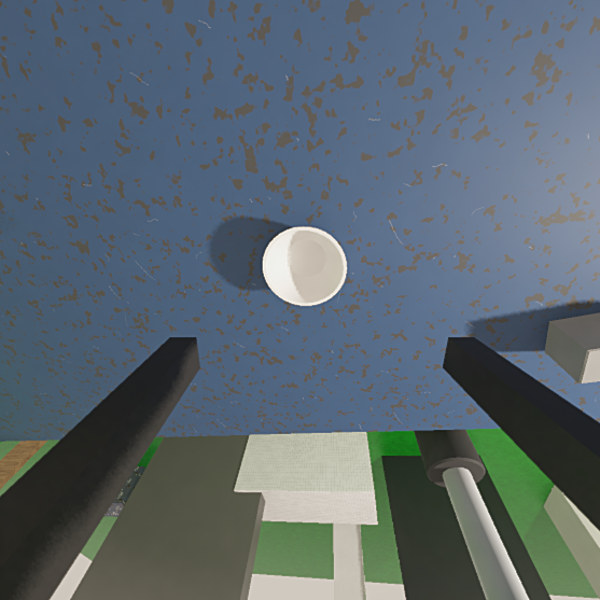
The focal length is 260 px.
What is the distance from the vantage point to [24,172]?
0.276 meters

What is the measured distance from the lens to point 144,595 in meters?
1.248

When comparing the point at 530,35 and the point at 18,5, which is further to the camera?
the point at 18,5

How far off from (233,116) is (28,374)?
0.538m

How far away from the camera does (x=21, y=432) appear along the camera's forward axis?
543 mm

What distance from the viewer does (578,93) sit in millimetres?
202

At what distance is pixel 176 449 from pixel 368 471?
1.353 m

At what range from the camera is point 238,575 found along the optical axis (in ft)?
4.080

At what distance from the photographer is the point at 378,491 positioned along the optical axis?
2.192 meters

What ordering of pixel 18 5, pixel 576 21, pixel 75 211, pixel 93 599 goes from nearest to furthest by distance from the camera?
pixel 576 21 → pixel 18 5 → pixel 75 211 → pixel 93 599

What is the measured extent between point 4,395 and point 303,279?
0.611 meters

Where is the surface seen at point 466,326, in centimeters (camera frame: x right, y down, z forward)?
(20.3, 3.2, 31.5)

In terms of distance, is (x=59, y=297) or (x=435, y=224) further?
(x=59, y=297)

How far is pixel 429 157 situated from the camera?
9.16 inches

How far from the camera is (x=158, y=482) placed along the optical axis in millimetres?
1711

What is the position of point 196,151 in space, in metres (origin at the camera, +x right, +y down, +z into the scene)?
(-0.099, -0.143, 0.249)

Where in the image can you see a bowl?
(304, 266)

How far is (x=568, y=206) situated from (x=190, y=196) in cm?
36.6
